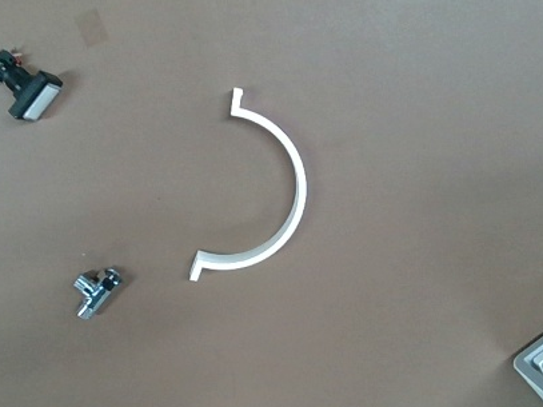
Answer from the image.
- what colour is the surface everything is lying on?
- brown
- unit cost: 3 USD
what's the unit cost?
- 3 USD
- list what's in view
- curved white piece, chrome T-shaped fitting, black-and-grey part, grey item at the right edge
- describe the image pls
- A few separate parts lie spread out on a plain flat surface, with a curved piece near the middle and two items cut off at the edges.
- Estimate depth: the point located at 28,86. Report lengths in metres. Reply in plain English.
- The range from the camera to the point located at 28,86 is 0.460 m.
